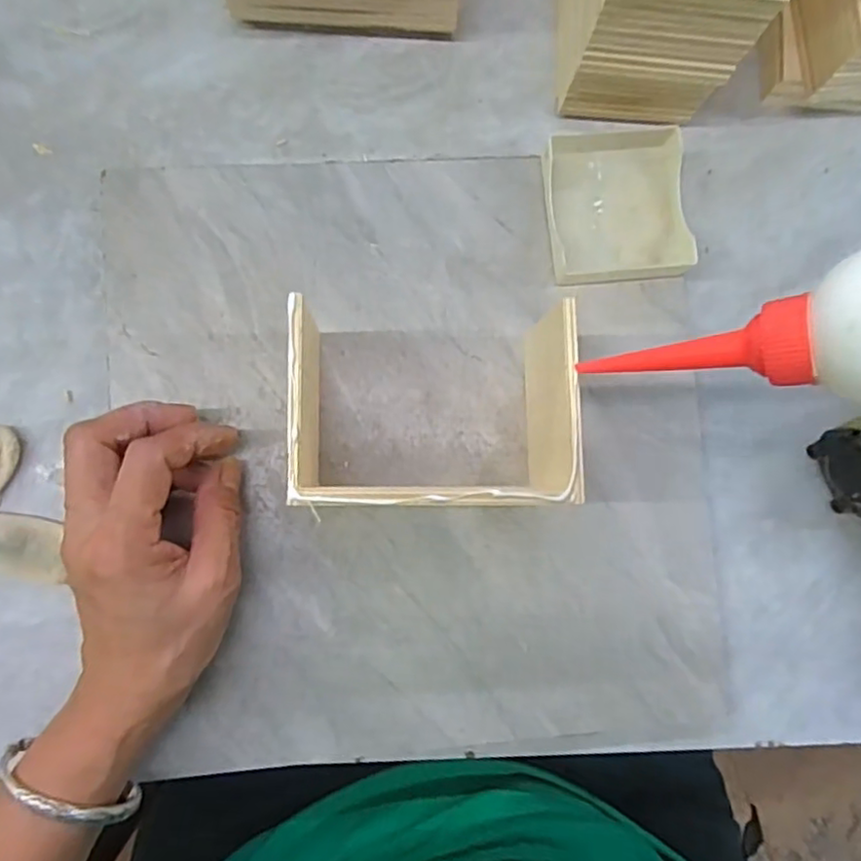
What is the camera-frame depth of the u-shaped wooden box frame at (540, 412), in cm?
28.8
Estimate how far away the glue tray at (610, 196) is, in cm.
33.5
